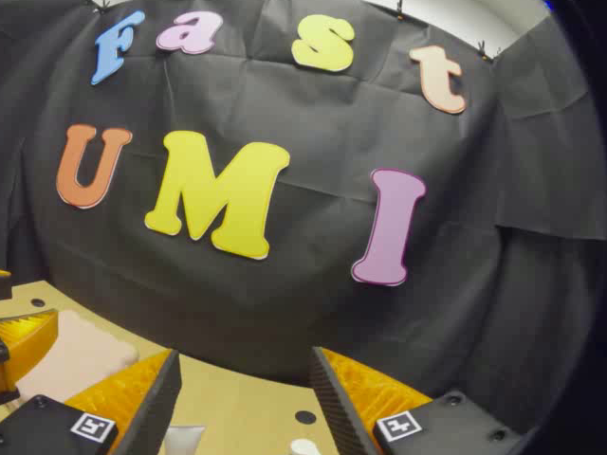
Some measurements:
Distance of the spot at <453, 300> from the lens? About 778mm
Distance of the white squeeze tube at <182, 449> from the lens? About 303mm
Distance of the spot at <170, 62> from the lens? About 771mm
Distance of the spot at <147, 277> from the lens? About 777mm
